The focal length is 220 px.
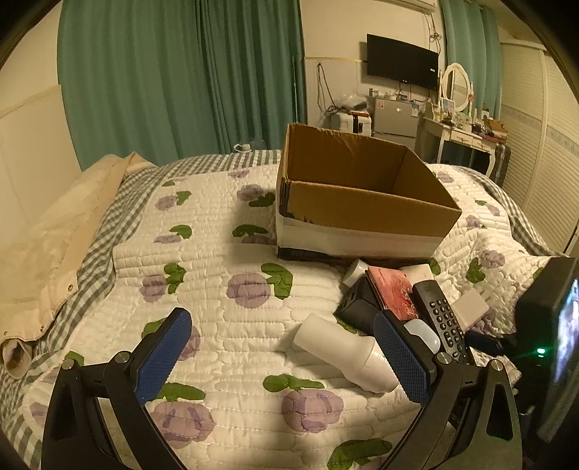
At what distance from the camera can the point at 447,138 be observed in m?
1.267

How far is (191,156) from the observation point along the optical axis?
155.3 cm

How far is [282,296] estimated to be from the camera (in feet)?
0.725

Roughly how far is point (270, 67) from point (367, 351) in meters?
2.214

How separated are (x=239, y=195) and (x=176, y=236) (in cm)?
13.2

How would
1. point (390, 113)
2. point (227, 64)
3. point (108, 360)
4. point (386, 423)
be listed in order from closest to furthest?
point (386, 423) → point (108, 360) → point (390, 113) → point (227, 64)

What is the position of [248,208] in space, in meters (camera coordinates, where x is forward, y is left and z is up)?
(0.364, 0.053, 0.066)

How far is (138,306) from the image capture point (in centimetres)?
22.6

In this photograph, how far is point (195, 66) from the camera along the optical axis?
1331mm

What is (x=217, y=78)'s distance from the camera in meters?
1.588

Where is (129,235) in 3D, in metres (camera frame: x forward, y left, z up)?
(0.319, 0.259, 0.021)

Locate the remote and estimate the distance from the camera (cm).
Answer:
(440, 318), 17.5 cm

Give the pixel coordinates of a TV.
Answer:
(402, 62)

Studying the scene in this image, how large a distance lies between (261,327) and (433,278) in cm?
22.2

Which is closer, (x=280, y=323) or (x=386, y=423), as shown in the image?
(x=386, y=423)

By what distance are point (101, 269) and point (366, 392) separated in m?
0.358

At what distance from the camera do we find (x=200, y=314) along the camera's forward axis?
211 mm

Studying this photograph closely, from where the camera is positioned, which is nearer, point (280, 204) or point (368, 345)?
point (368, 345)

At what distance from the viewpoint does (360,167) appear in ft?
1.154
